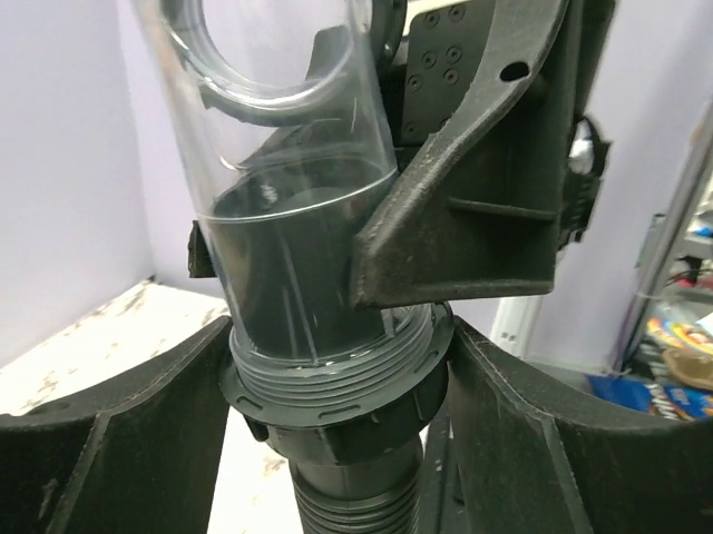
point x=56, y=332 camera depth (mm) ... 827
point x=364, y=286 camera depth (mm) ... 83
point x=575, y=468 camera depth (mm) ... 57
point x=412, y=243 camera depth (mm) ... 90
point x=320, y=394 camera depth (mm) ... 96
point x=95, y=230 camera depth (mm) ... 873
